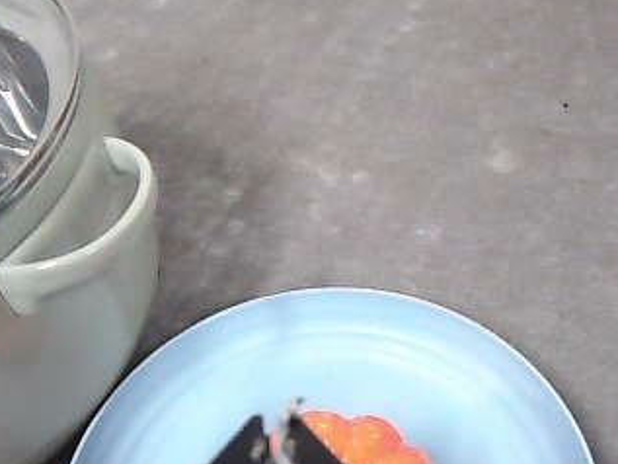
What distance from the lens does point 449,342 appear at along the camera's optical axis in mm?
373

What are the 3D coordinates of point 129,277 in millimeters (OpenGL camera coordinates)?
(-73, -19, -352)

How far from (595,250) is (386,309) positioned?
0.109 meters

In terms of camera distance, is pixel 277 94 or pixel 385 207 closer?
pixel 385 207

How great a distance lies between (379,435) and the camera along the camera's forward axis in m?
0.300

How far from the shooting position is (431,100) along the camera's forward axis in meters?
0.510

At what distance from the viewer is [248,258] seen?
0.442m

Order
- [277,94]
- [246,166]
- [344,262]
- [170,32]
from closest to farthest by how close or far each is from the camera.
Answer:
[344,262] → [246,166] → [277,94] → [170,32]

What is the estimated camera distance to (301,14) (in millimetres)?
590

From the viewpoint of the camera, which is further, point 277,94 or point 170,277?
point 277,94

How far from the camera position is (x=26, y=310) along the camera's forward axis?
0.299m

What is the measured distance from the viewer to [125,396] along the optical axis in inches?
14.29

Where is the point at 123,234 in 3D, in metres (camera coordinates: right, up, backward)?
(-0.062, -0.001, -0.293)

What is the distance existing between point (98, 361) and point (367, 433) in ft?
0.375

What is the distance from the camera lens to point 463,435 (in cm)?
35.5

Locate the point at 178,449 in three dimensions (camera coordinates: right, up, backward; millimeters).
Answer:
(-55, -92, -365)

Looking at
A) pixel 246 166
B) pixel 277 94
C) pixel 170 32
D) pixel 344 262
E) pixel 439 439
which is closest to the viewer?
pixel 439 439

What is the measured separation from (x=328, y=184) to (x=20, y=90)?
6.50 inches

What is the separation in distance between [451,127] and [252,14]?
7.11 inches

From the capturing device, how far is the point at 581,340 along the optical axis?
38.5cm

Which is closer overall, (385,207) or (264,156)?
(385,207)

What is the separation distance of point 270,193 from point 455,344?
14.8cm

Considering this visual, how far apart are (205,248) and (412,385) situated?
136 millimetres
